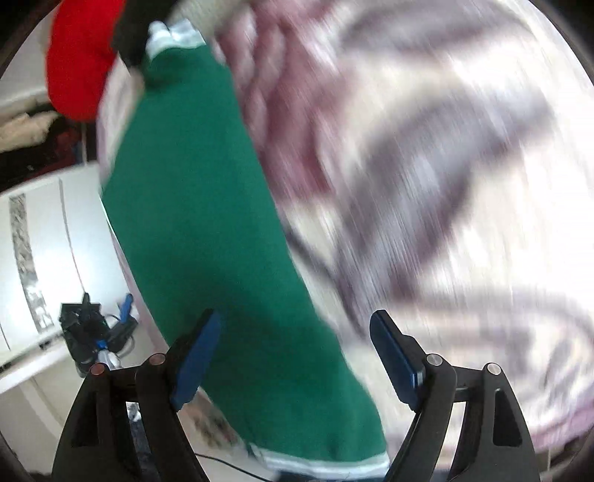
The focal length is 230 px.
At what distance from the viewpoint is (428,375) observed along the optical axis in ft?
0.212

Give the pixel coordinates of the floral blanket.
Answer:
(426,167)

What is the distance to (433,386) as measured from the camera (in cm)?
5.7

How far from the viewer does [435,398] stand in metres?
0.051

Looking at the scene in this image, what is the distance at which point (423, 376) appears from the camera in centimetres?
6.5

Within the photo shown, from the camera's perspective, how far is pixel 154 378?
6.1 centimetres

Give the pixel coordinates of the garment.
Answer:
(208, 207)

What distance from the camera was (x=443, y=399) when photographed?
0.163 feet
